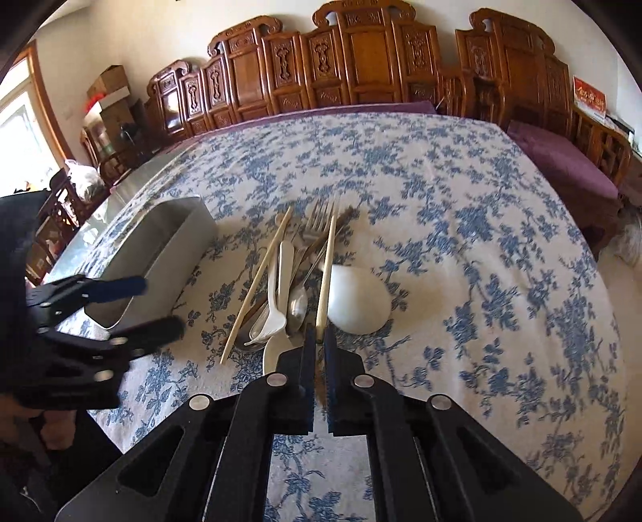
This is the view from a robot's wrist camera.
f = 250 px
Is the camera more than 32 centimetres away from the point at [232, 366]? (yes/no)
no
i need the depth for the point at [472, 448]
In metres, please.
0.045 metres
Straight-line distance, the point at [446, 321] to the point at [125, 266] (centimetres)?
39.8 centimetres
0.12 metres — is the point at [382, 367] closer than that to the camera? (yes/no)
no
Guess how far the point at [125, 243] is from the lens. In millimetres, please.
274 millimetres
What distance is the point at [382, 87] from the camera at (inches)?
37.2 inches
